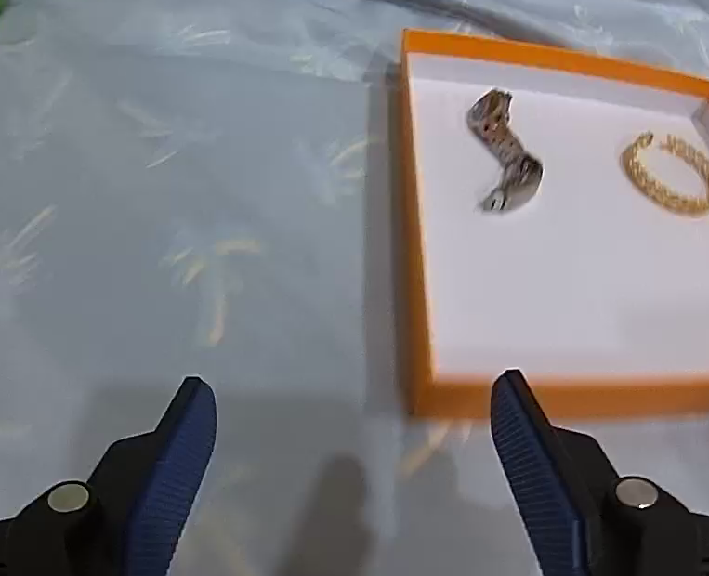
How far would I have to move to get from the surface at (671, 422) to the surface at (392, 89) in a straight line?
around 21 centimetres
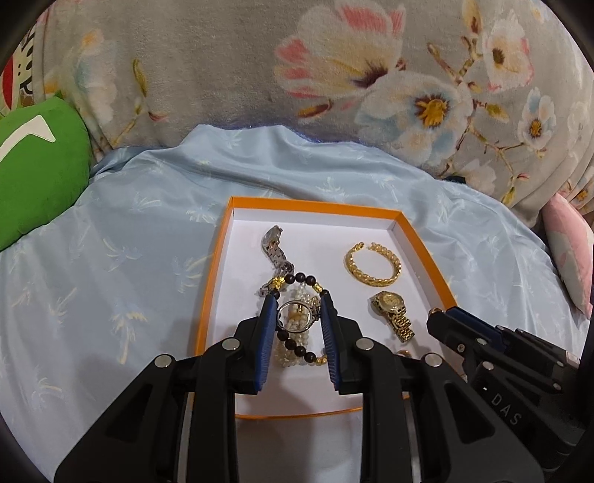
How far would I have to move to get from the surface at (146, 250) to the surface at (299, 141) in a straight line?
around 24 centimetres
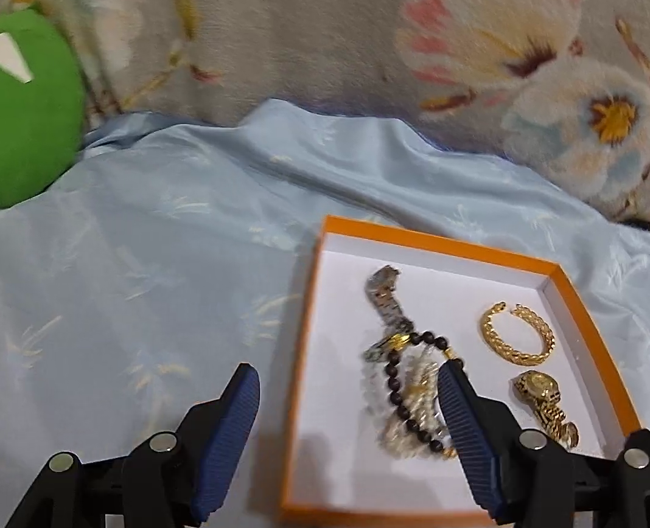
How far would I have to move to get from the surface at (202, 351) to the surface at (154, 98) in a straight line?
around 33 centimetres
